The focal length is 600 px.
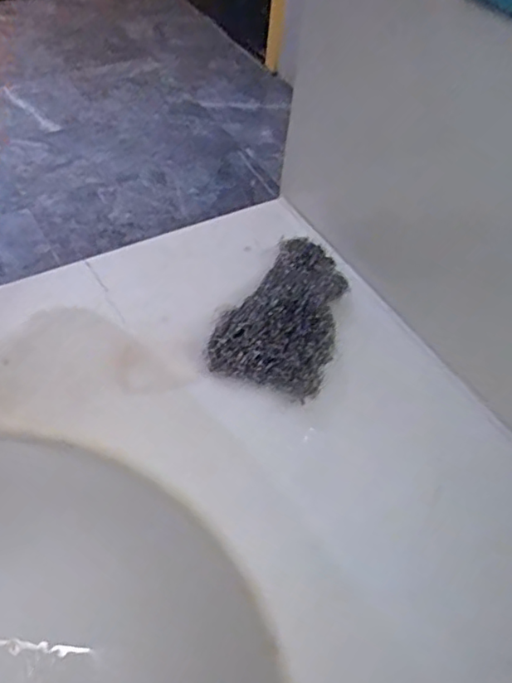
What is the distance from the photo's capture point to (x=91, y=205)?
1.324 metres

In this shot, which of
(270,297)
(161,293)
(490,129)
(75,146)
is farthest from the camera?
(75,146)

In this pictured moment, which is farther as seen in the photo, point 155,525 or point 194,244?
point 194,244

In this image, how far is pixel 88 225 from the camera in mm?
1291

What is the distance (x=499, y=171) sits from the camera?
0.360 m

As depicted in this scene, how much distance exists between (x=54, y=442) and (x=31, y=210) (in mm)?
1106

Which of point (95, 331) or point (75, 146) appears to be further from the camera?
point (75, 146)

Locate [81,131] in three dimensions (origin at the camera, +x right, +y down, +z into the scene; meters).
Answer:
(-0.426, -0.513, 1.471)

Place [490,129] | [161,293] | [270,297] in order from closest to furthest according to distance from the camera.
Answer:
[490,129], [270,297], [161,293]

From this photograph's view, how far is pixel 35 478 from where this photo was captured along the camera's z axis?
0.369m

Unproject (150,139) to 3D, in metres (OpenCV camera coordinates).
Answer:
(-0.250, -0.478, 1.435)

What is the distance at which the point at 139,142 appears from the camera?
4.729 ft

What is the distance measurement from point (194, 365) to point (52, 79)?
4.780ft

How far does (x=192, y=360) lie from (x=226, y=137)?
1.222m

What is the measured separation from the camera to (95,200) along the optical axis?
1.336 metres

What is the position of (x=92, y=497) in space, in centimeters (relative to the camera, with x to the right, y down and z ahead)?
(-10.1, 9.7, 36.7)

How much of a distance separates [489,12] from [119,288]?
277mm

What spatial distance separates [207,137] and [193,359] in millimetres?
1236

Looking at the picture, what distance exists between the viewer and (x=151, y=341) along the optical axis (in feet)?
1.330

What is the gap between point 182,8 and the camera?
1775 mm

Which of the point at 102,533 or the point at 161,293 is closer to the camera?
the point at 102,533

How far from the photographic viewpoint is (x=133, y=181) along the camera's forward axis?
4.450ft

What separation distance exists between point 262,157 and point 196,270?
1.083 meters
